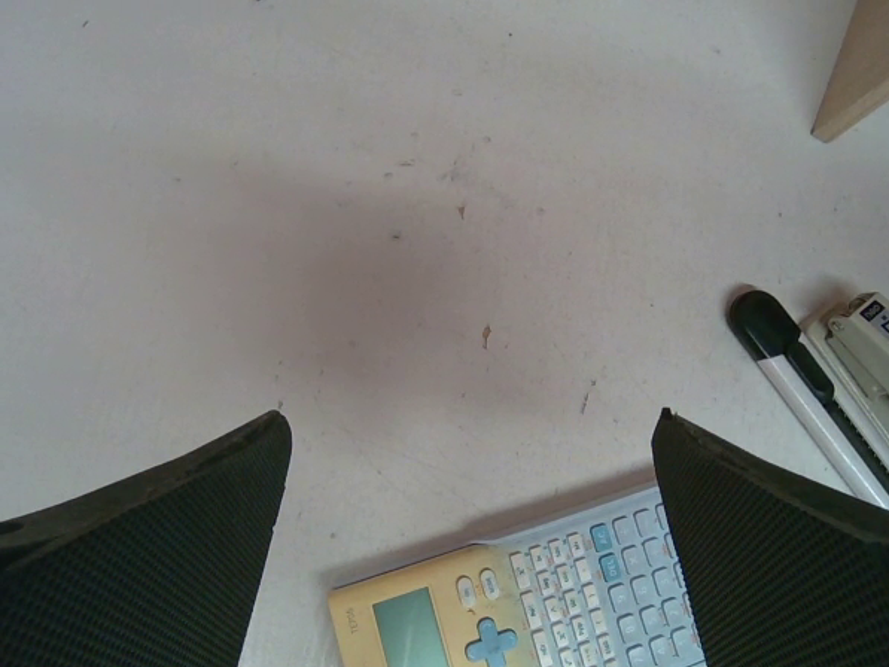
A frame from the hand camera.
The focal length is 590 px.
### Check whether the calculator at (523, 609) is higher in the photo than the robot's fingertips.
no

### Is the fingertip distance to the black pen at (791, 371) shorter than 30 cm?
yes

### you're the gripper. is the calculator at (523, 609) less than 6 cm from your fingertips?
no

